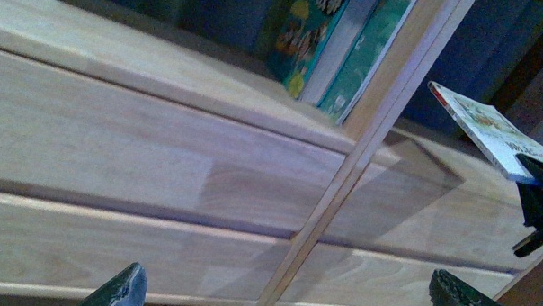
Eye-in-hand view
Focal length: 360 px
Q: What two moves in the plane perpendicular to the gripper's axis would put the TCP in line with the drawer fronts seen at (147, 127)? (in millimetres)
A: left: 118; down: 46
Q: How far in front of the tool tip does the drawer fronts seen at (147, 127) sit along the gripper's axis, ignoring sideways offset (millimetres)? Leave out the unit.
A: 280
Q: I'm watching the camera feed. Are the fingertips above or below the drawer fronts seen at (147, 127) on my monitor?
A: below
